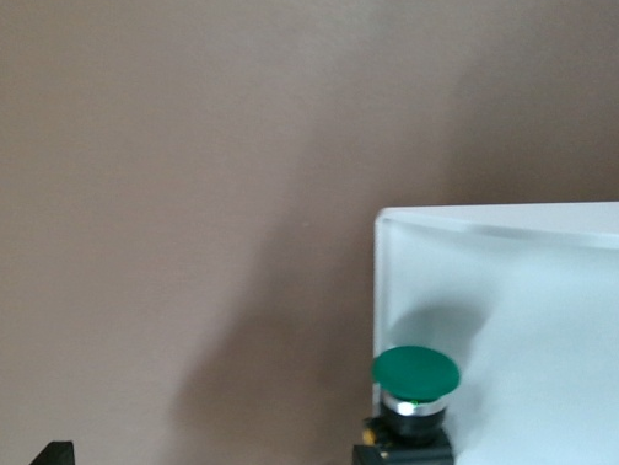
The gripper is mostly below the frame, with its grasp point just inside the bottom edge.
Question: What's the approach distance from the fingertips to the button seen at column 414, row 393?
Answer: About 5.6 centimeters

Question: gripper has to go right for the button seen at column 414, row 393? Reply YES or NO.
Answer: YES

